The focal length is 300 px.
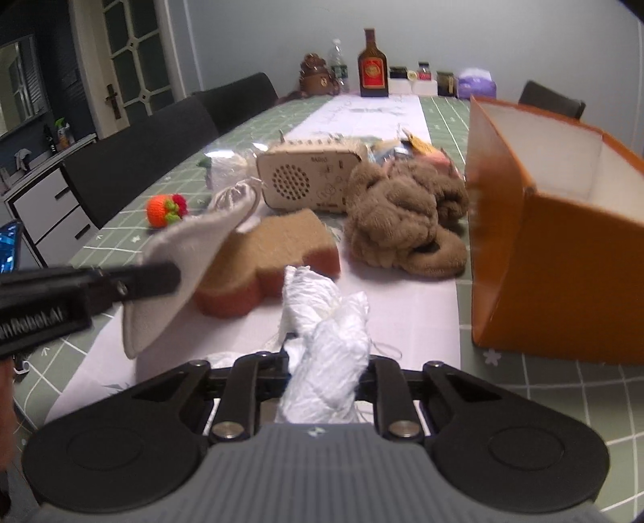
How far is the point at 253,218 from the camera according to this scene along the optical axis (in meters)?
0.334

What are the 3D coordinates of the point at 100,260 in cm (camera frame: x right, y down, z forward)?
(-27.9, -1.4, 31.3)

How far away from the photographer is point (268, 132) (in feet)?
2.028

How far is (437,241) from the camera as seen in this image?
24.3cm

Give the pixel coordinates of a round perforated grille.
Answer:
(290, 182)

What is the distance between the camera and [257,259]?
22.0 cm

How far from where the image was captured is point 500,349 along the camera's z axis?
17.2 centimetres

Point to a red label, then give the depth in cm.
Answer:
(372, 68), 80.5 cm

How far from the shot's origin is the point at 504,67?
770 millimetres

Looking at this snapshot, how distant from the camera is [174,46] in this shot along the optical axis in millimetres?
976

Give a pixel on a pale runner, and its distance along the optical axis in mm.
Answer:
[411, 306], 213 mm

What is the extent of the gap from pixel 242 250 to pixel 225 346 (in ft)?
0.246

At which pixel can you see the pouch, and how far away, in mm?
(189, 258), 165 mm

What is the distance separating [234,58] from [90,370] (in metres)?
1.290

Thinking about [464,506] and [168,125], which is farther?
[168,125]

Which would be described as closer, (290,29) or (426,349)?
(426,349)

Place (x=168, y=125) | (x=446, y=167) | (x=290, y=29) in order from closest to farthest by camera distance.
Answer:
(x=446, y=167) → (x=168, y=125) → (x=290, y=29)

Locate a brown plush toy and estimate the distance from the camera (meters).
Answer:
[403,217], 0.217 meters

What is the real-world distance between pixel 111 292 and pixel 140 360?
0.384 ft

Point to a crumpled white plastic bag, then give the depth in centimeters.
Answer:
[326,334], 9.7 centimeters

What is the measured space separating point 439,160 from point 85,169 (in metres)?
0.549

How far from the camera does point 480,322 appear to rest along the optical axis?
6.84 inches

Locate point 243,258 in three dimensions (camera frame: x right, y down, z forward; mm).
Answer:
(-57, -10, 223)
